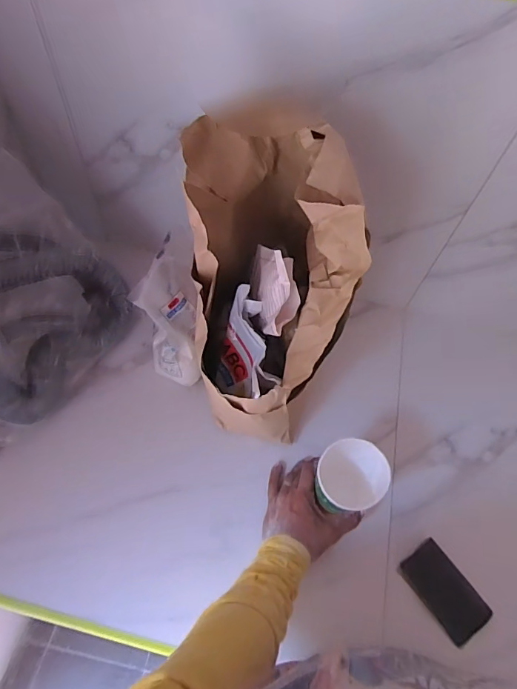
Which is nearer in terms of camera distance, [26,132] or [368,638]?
[368,638]

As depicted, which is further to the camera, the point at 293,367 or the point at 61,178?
the point at 61,178

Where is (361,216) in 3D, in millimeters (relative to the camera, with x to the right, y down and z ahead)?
(103, -127, 419)

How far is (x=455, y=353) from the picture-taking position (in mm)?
805

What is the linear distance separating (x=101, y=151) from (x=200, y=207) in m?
0.354

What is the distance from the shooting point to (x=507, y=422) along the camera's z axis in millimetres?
778

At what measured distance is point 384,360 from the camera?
822 mm

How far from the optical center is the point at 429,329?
0.808 metres

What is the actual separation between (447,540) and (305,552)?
0.753ft

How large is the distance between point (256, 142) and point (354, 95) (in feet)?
0.465

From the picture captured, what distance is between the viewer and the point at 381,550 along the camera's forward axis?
23.50 inches

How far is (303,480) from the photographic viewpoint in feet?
1.875

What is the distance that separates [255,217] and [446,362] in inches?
18.67

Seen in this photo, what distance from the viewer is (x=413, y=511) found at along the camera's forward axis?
0.628 metres

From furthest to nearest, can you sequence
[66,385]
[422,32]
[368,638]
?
[66,385] > [368,638] > [422,32]

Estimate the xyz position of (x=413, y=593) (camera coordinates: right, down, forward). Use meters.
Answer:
(0.212, 0.340, 0.572)

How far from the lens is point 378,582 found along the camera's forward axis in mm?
575

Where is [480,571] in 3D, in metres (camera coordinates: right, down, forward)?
(0.313, 0.320, 0.592)

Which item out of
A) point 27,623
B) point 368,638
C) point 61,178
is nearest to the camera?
point 368,638

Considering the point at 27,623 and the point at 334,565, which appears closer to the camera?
the point at 334,565

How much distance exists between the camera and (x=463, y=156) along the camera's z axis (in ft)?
1.845

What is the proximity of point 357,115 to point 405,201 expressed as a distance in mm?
152

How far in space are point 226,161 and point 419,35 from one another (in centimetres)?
25.1
